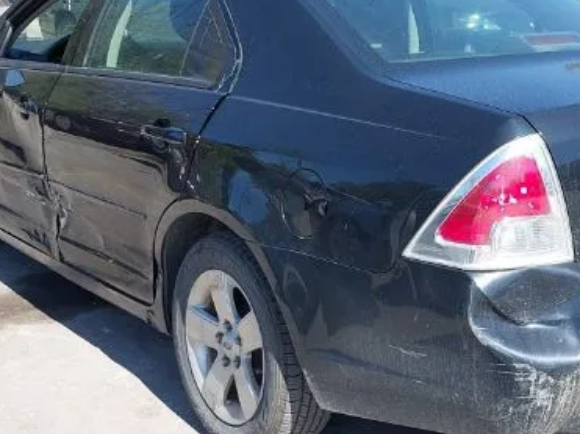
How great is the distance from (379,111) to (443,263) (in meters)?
0.52

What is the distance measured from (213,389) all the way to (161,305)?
0.42 meters

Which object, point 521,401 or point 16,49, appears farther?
point 16,49

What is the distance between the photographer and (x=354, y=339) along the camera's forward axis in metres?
3.19

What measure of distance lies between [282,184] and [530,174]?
811 mm

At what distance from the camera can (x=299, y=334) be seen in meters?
3.37

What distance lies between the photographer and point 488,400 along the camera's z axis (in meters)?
2.93

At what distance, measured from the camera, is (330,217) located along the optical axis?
3.21 m

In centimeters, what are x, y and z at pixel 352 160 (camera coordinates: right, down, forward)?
(18, -16, 318)

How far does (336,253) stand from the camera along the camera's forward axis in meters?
3.19

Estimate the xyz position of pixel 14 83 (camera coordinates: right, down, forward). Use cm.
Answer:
(-121, -59, 509)

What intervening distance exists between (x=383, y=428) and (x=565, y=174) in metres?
1.51

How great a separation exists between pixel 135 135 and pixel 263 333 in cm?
98

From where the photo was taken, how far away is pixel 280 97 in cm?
352

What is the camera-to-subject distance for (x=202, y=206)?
146 inches

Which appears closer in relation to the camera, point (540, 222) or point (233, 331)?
point (540, 222)

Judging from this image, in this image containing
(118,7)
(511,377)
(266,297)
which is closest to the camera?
(511,377)

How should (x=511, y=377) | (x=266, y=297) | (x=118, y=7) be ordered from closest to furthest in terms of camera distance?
(x=511, y=377), (x=266, y=297), (x=118, y=7)

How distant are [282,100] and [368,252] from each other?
663 mm

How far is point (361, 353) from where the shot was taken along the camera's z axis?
319cm

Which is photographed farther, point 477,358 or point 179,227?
point 179,227

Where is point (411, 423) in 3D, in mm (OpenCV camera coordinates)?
(349, 592, 3179)

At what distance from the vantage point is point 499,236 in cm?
291
